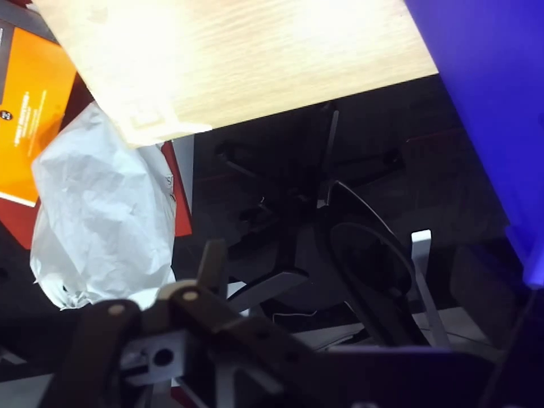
Operator: Give me the range from the camera to the surface at x=34, y=356. [centimetres] Digits only.
Robot: 240
Operator: Give me the range from the camera to the surface at x=282, y=131. [centimetres] Digits only.
Robot: 145
Operator: Give me the range from the camera to the surface at x=215, y=180. [centimetres] Digits only.
Robot: 159
Operator: Give me the range from the camera to the surface at x=127, y=304. [centimetres] Digits only.
Robot: 11
Operator: Give me the range from the camera to the surface at x=11, y=264. [centimetres] Digits only.
Robot: 176
